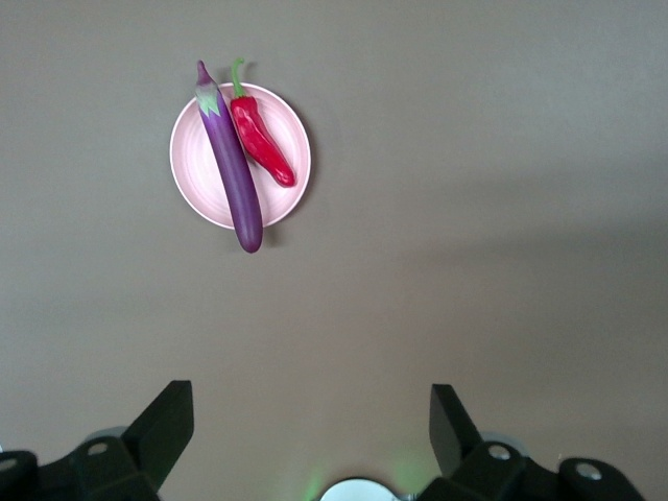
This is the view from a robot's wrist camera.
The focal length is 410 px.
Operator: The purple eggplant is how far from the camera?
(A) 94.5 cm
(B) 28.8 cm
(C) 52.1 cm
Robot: C
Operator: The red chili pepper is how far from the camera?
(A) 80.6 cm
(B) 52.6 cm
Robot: B
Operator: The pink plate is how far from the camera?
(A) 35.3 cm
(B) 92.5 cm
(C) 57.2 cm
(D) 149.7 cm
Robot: C
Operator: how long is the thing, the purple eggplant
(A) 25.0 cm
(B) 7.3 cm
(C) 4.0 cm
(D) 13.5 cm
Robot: A
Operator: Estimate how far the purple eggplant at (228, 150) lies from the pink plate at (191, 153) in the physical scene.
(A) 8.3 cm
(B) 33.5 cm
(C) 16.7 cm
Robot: A
